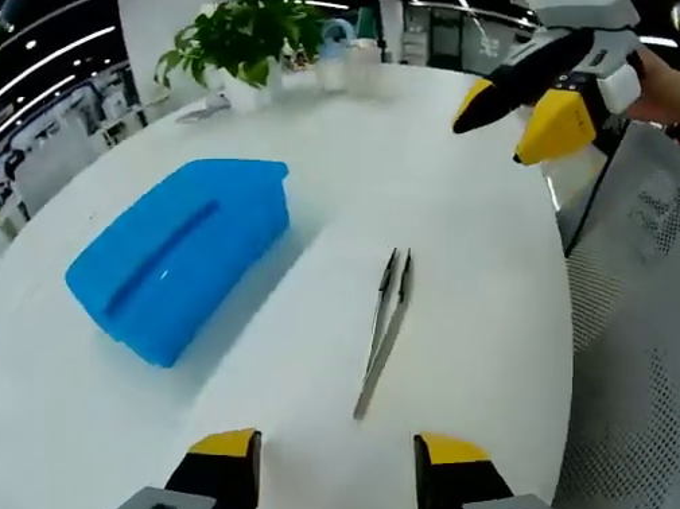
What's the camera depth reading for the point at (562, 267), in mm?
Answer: 188
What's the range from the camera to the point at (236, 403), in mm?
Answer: 132
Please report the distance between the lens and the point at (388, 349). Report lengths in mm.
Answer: 151
